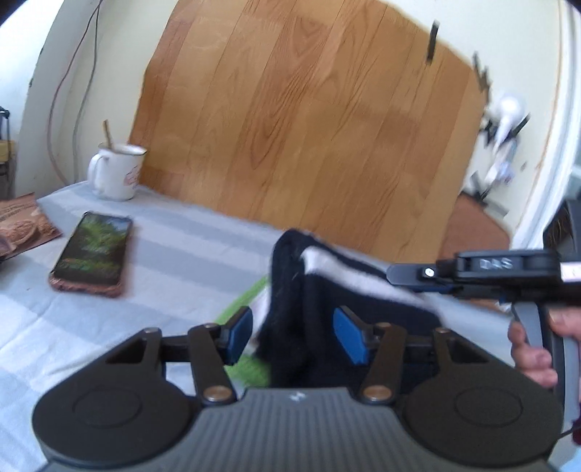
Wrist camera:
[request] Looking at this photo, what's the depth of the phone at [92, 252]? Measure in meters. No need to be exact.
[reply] About 0.23 meters.
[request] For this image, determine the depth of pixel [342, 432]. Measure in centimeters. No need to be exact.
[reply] About 5 centimeters.
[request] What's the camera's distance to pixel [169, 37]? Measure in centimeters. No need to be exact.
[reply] About 37 centimeters.
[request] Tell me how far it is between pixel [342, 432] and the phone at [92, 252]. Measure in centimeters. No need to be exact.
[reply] About 29 centimeters.
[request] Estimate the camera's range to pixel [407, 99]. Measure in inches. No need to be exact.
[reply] About 19 inches.
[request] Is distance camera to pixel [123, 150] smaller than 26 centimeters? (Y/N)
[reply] N.
